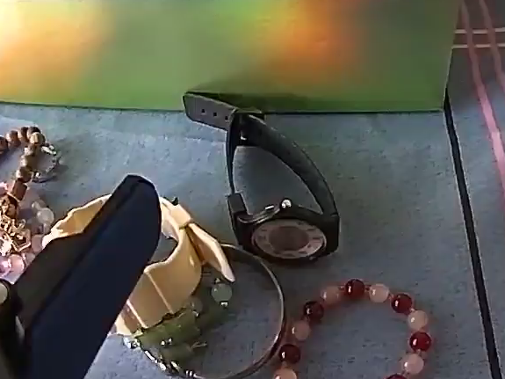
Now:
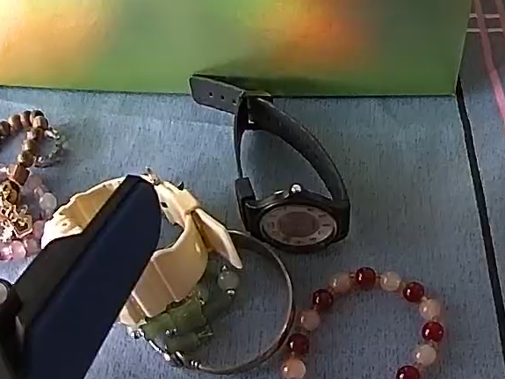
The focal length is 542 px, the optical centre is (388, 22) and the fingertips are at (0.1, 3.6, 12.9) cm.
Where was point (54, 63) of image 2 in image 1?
[49, 80]
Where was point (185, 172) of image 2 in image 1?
[179, 187]
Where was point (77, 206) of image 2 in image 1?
[74, 220]
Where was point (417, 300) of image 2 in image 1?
[405, 311]
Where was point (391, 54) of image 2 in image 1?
[378, 70]
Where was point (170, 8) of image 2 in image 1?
[163, 26]
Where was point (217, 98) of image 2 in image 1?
[209, 115]
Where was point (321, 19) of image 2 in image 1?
[309, 37]
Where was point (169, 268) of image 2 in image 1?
[164, 281]
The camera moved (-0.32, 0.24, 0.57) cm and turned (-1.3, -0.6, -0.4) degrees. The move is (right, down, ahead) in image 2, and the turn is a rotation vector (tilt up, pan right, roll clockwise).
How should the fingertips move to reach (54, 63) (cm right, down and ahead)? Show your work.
Match in image 1: (49, 80)
Lens distortion: too large to triangulate
Estimated depth ≈ 23.9 cm
Right of the camera ≈ -17.2 cm
Down from the camera ≈ 2.1 cm
Offset = (right, down, depth) − fingertips = (-17.2, 2.1, 23.9) − (0.1, 3.6, 12.9) = (-17.3, -1.5, 11.0) cm
Between the fingers? no
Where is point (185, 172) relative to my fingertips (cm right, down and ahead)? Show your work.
Match in image 1: (179, 187)
Lens distortion: too large to triangulate
Estimated depth ≈ 22.2 cm
Right of the camera ≈ -9.0 cm
Down from the camera ≈ 6.6 cm
Offset = (right, down, depth) − fingertips = (-9.0, 6.6, 22.2) − (0.1, 3.6, 12.9) = (-9.1, 3.0, 9.3) cm
Between the fingers? no
